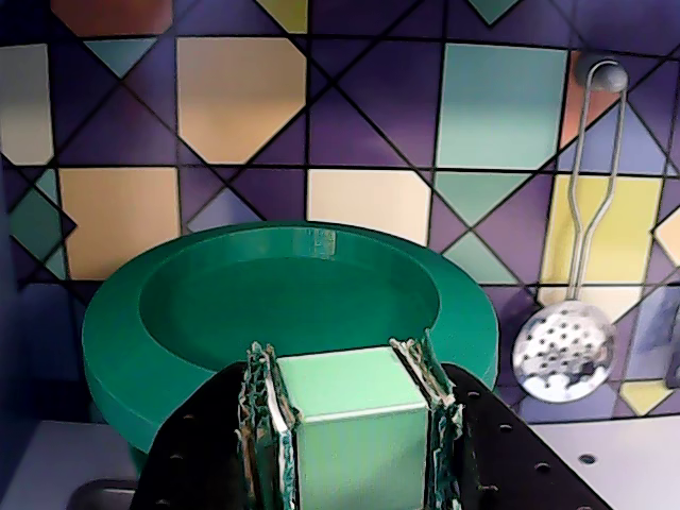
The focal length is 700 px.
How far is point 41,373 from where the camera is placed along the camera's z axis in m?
0.320

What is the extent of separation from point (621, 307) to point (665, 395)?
0.071 m

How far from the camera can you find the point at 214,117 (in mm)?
273

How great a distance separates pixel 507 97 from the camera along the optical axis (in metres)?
0.283

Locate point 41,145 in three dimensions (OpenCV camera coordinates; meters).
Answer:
(-0.131, -0.044, 0.274)

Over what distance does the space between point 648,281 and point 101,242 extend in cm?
25.6

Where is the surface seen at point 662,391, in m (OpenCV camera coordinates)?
(0.162, 0.076, 0.368)

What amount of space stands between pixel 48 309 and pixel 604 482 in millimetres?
273

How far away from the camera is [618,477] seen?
0.330 meters

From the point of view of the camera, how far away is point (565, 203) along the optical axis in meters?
0.306

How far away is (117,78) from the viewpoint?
0.871 ft

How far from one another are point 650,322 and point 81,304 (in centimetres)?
27.5

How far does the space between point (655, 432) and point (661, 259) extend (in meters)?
0.102

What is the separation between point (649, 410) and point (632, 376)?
3.0 centimetres

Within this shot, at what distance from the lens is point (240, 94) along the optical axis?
271 millimetres

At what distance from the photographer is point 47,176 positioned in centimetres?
27.9

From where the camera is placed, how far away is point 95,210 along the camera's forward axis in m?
0.285

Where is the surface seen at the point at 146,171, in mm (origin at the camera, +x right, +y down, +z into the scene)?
(-89, -33, 280)
